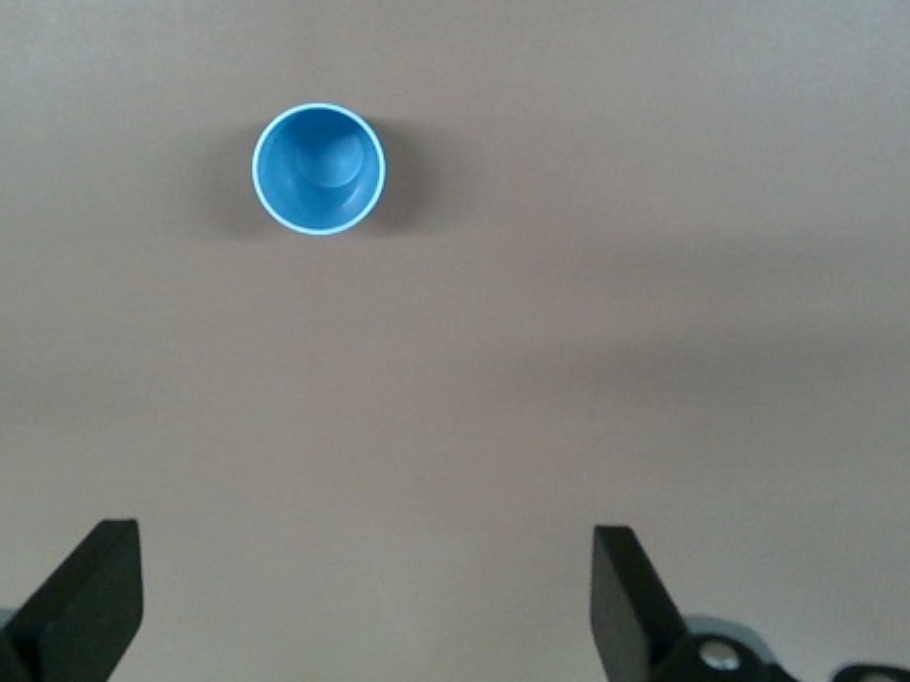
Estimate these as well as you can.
Compute the up-down displacement of the cup from the gripper's pointing axis in the gripper frame. Round it.
Answer: Up 9 cm
Estimate the distance from the camera to the cup. Round it.
Answer: Approx. 55 cm
How far laterally do the gripper fingers have to travel to be aligned with the cup? Round it.
Answer: Left 6 cm
